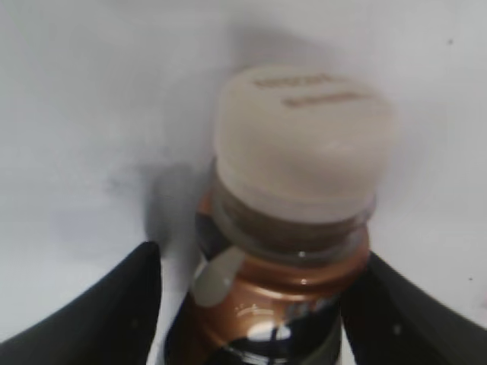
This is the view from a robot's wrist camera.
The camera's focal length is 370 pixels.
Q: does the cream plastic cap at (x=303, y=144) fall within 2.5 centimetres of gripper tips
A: No
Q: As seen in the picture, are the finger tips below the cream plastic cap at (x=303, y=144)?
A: Yes
